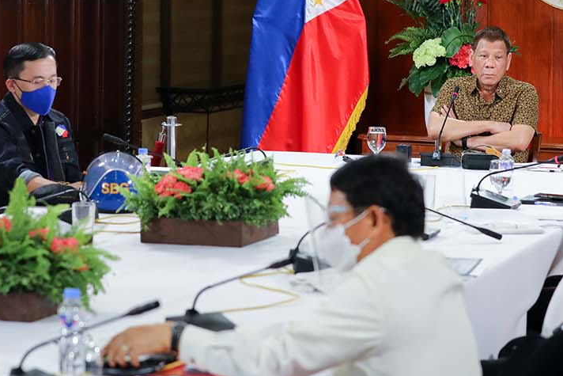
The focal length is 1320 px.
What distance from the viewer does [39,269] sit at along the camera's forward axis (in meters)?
2.73

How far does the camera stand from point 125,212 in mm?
4472

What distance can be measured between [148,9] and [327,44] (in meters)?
2.12

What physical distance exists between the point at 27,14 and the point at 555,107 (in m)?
3.03

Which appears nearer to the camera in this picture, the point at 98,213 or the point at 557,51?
the point at 98,213

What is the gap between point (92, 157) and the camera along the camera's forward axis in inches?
300

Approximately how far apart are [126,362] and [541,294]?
8.15 ft

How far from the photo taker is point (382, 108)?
7908mm

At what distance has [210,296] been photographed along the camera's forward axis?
312 centimetres

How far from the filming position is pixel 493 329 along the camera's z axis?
3.57m

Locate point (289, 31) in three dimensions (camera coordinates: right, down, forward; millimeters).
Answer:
(46, -867, 7300)

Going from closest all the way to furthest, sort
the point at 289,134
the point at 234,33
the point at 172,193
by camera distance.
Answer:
the point at 172,193 → the point at 289,134 → the point at 234,33

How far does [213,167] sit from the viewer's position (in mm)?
3845

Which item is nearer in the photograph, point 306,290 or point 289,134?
point 306,290

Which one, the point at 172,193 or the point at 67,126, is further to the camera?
the point at 67,126

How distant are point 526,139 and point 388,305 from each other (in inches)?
158

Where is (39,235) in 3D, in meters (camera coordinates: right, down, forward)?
(-0.52, 0.10, 2.82)

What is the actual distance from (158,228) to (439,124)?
8.84ft

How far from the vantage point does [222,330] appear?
2708mm

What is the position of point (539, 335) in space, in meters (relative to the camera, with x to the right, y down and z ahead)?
(0.73, 0.42, 3.75)

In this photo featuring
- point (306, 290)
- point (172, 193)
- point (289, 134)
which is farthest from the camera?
point (289, 134)

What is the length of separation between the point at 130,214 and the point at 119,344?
2039 millimetres

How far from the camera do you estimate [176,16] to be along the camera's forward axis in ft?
30.6
